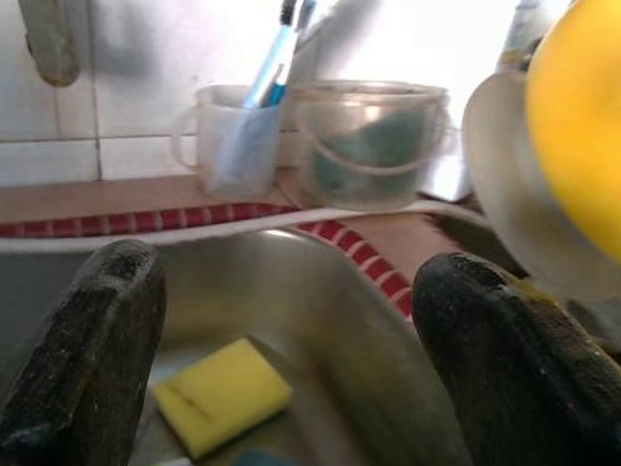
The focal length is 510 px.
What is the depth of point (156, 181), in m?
0.429
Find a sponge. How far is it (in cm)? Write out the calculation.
Pixel: (230, 391)
Endpoints: (171, 425), (271, 367)
Apparent size = √((271 - 171)² + (425 - 367)²) = 116 px
Real size ≈ 9.1 cm
Distance = focal length · real size / apparent size = 510 · 9.1 / 116 = 40.0 cm
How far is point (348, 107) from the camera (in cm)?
35.8
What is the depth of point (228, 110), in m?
0.374
